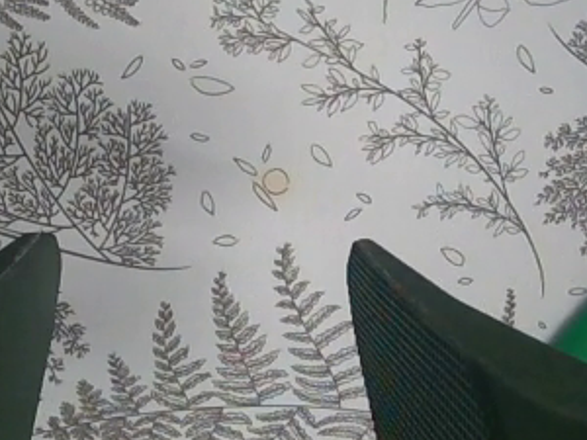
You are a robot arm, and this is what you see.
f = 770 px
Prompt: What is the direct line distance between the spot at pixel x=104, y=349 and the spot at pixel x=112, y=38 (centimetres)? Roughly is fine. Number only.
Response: 9

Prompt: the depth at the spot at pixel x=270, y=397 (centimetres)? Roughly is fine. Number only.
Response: 23

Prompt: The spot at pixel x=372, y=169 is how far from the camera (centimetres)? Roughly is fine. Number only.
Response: 22

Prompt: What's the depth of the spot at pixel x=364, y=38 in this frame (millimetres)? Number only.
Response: 202

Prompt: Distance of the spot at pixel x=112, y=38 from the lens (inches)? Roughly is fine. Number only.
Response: 7

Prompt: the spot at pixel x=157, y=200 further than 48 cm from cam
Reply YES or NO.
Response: NO

